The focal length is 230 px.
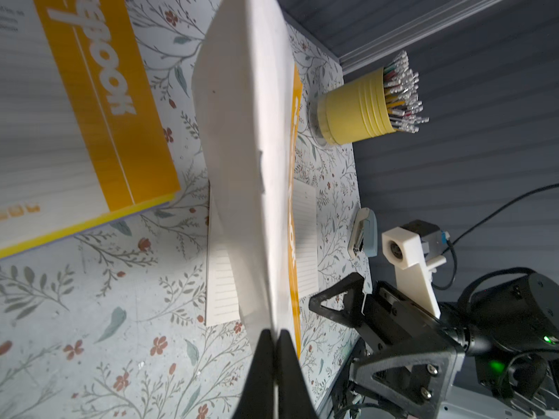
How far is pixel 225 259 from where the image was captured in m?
0.294

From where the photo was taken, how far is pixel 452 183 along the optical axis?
65.2cm

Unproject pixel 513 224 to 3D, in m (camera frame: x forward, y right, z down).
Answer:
(0.592, 0.577, 0.034)

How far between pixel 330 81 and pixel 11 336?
69.8cm

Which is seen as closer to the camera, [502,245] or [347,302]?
[347,302]

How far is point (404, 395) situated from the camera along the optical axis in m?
0.193

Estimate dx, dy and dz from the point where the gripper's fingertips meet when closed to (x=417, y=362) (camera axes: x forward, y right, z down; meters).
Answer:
(0.095, 0.112, 0.064)

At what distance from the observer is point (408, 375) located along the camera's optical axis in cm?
19.9

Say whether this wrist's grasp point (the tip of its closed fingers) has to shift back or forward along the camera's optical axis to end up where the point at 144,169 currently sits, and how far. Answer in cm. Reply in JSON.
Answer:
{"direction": "forward", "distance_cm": 9.7}

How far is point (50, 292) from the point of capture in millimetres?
169

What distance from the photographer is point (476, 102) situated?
60.2 centimetres

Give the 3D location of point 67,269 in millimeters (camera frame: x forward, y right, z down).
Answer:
(178, -164, 44)

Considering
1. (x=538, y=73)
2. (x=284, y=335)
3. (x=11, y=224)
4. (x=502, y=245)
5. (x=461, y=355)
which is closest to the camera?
(x=284, y=335)

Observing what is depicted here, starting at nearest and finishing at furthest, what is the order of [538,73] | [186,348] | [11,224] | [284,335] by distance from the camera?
[284,335]
[11,224]
[186,348]
[538,73]

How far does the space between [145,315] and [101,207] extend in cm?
10.9

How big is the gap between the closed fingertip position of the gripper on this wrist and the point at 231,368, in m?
0.249

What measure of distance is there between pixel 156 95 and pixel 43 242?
0.548ft

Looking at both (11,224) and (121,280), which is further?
(121,280)

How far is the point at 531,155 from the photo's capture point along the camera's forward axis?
558mm

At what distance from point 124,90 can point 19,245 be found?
0.403 ft

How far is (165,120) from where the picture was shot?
0.251 metres

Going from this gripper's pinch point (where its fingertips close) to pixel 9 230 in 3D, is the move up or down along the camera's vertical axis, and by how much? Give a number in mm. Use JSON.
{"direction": "up", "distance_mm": 39}

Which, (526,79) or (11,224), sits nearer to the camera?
(11,224)

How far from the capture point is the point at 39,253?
0.167 m

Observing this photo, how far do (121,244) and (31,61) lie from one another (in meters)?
0.134

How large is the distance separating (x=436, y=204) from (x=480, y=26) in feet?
1.366

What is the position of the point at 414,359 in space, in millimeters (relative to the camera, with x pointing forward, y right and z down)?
(190, 108, 112)
